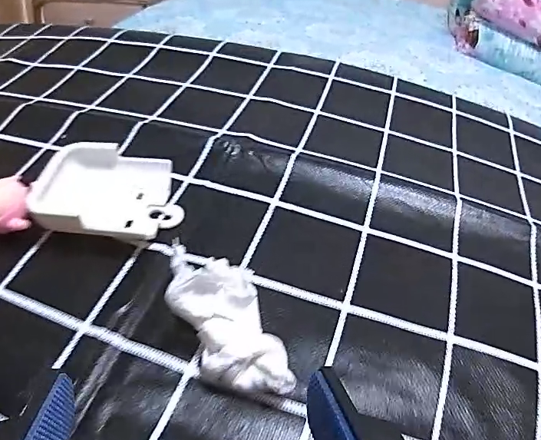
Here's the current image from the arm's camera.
The pink round toy at (x=1, y=205) sits deeper in the scene than the crumpled white tissue at (x=231, y=325), by 35 mm.
From the lens, the point at (x=380, y=32) is about 1312 mm away.
Looking at the black grid-patterned cover at (x=508, y=302) and the point at (x=196, y=45), the camera sits closer to the black grid-patterned cover at (x=508, y=302).
By my estimate, the point at (x=297, y=9) is 1417 mm from the camera.
Between the black grid-patterned cover at (x=508, y=302) and the small white dustpan-like tray at (x=108, y=200), the distance is 201 mm.
Taking depth into account, the point at (x=297, y=9) and the crumpled white tissue at (x=231, y=325) are 1450 mm apart.
Of the two, the point at (x=180, y=41) and the small white dustpan-like tray at (x=108, y=200), the one nearest the camera is the small white dustpan-like tray at (x=108, y=200).
Of the point at (x=478, y=397) and the point at (x=107, y=140), the more remote from the camera is the point at (x=107, y=140).
